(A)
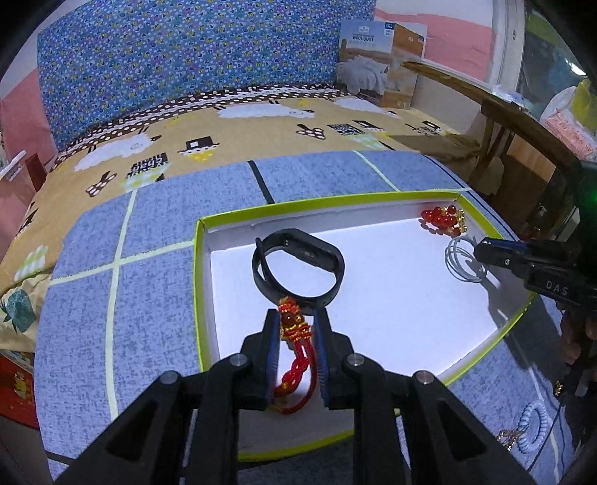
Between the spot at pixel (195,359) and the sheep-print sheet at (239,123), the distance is 67.8 cm.
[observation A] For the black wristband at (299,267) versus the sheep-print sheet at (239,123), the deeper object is the sheep-print sheet.
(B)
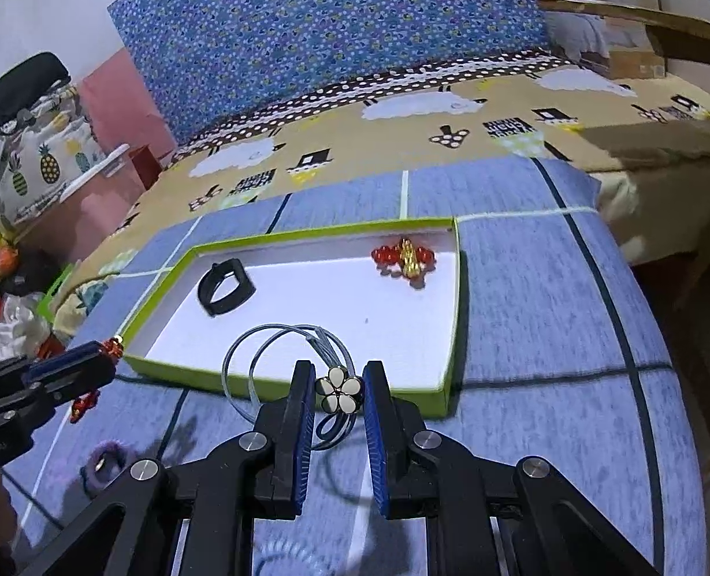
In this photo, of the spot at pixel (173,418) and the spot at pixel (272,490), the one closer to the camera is the spot at pixel (272,490).
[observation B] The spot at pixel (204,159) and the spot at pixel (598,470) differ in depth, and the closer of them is the spot at pixel (598,470).
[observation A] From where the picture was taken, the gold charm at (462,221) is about 19.0 cm away.
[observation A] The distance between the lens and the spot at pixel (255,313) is 14.4 cm.
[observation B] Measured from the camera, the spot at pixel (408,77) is 111.2 cm away.
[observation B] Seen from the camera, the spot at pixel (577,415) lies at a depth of 15.7 cm.
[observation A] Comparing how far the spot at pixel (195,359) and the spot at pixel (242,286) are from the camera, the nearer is the spot at pixel (195,359).
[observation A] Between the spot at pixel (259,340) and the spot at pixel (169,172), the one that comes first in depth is the spot at pixel (259,340).
